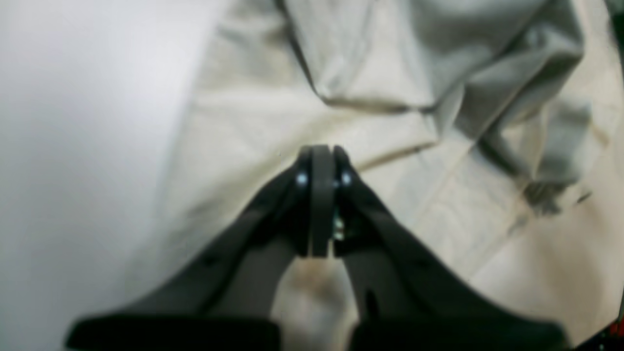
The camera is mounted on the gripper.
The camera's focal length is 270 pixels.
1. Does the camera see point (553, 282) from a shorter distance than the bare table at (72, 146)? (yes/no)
no
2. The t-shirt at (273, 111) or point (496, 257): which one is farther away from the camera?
point (496, 257)
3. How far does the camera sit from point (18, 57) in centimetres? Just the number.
14.0
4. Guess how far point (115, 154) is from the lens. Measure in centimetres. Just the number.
15.2
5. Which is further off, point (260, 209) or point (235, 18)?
point (235, 18)
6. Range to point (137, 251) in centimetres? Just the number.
15.2
